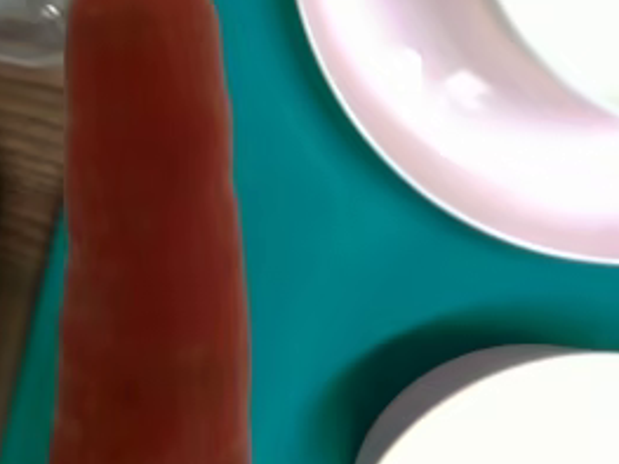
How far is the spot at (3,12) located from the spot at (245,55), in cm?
7.1 centimeters

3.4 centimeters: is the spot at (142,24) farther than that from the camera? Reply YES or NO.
YES

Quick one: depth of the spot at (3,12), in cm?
20.7 centimeters

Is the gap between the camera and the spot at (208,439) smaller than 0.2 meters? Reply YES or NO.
YES

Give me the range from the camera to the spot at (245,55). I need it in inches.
8.7 inches

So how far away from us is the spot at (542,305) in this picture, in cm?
24.2 centimeters

